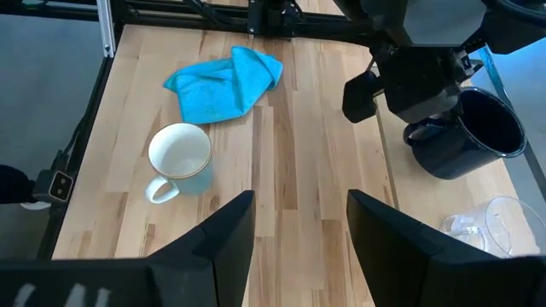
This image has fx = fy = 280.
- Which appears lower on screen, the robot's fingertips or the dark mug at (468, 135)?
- The robot's fingertips.
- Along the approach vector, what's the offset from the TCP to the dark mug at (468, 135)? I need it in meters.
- Approximately 0.221 m.
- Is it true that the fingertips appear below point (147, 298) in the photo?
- No.
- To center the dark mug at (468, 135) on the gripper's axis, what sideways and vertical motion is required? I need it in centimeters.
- 21.8 cm to the right / 3.9 cm down.
